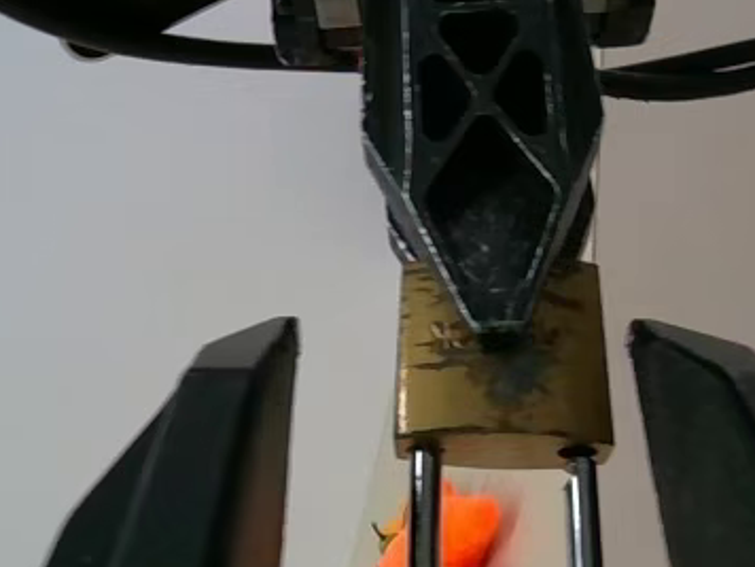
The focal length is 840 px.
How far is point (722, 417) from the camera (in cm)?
8.0
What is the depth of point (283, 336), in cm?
9.7
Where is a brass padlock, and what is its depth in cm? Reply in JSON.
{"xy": [520, 404], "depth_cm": 9.7}
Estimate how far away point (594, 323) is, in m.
0.103
